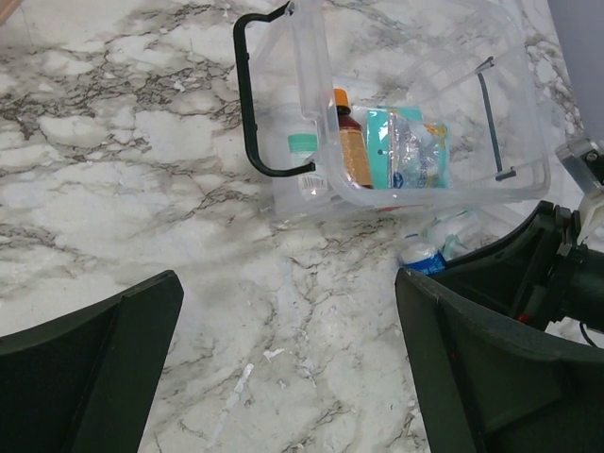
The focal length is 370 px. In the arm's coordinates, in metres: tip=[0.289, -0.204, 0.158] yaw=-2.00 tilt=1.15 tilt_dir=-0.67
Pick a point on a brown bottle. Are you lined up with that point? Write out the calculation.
Brown bottle: at (351, 132)
Going straight down, the gripper lands at: (203, 293)
Error right in the picture ≈ 0.104 m
Error up in the picture ≈ 0.130 m
Picture right, in the arm's axes = (cos(yaw), sin(yaw)) = (cos(-2.00), sin(-2.00)) = (-0.416, -0.909)
Picture up, in the arm's axes = (-sin(yaw), cos(yaw)) = (0.909, -0.416)
Move = error right × picture right + error up × picture up = 0.104 × (-0.416, -0.909) + 0.130 × (0.909, -0.416) = (0.075, -0.149) m
Goal = tip + move = (0.289, -0.204) + (0.075, -0.149) = (0.364, -0.353) m
Length of the move = √(0.075² + (-0.149)²) = 0.167 m
Lined up (within 0.02 m)? 0.167 ≥ 0.02, so no
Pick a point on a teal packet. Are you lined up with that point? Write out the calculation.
Teal packet: at (378, 117)
Going straight down, the gripper lands at: (203, 293)
Error right in the picture ≈ 0.140 m
Error up in the picture ≈ 0.156 m
Picture right, in the arm's axes = (cos(yaw), sin(yaw)) = (cos(-2.00), sin(-2.00)) = (-0.416, -0.909)
Picture up, in the arm's axes = (-sin(yaw), cos(yaw)) = (0.909, -0.416)
Move = error right × picture right + error up × picture up = 0.140 × (-0.416, -0.909) + 0.156 × (0.909, -0.416) = (0.084, -0.192) m
Goal = tip + move = (0.289, -0.204) + (0.084, -0.192) = (0.373, -0.396) m
Length of the move = √(0.084² + (-0.192)²) = 0.210 m
Lined up (within 0.02 m)? 0.210 ≥ 0.02, so no
